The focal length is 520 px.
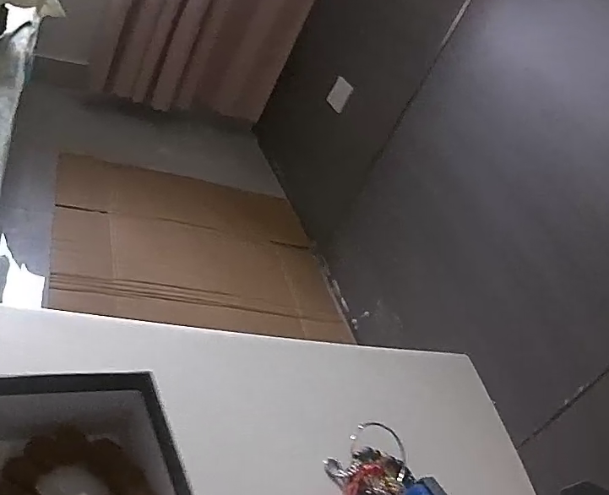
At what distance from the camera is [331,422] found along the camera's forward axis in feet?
1.187

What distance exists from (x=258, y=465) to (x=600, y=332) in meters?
0.647

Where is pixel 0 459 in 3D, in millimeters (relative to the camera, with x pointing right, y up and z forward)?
(-143, -99, 201)

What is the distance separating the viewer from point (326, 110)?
1489mm

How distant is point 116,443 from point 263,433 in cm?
11.3

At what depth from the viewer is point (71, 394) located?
0.728 feet

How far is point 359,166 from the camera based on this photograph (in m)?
1.323

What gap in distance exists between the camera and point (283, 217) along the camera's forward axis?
150.8cm

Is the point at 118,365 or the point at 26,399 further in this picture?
the point at 118,365

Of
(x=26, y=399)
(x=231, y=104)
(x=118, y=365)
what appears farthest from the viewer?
(x=231, y=104)

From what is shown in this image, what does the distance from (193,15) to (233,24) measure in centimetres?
14.8

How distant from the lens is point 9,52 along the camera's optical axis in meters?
0.633

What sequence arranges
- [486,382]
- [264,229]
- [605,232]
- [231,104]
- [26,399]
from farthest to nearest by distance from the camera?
[231,104] → [264,229] → [486,382] → [605,232] → [26,399]

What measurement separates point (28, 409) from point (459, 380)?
0.395 metres

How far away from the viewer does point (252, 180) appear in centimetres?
160.5

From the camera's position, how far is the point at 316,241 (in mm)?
1439

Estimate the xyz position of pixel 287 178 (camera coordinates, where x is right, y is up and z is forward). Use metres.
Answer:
(-0.049, 0.216, 1.628)

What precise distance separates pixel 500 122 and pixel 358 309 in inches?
21.74

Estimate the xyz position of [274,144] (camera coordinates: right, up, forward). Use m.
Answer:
(-0.090, 0.348, 1.724)

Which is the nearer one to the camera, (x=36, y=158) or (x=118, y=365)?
(x=118, y=365)

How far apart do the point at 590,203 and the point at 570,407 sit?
324mm

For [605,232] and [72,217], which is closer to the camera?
[605,232]

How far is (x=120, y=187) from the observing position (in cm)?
126.1
